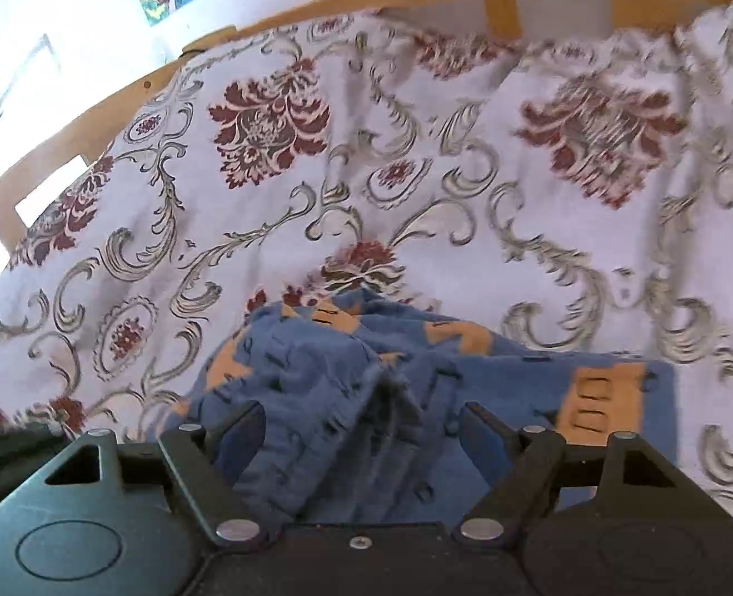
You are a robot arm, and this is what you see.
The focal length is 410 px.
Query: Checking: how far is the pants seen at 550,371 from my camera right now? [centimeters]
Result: 18.6 cm.
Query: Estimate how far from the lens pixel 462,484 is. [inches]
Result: 6.7 in.
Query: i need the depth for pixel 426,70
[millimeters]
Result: 471 mm.
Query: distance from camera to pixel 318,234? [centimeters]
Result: 35.9 cm.
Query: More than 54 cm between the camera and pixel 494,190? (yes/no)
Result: No.
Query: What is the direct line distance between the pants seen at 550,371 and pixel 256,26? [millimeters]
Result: 736 mm.
